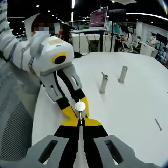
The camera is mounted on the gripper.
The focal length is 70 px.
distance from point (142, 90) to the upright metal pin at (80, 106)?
0.254 m
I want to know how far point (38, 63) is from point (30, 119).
0.177 m
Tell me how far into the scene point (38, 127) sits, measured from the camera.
0.138 m
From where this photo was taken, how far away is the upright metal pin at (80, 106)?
0.129 m
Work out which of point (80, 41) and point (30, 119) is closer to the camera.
point (30, 119)
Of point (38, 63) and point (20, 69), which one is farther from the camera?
point (20, 69)
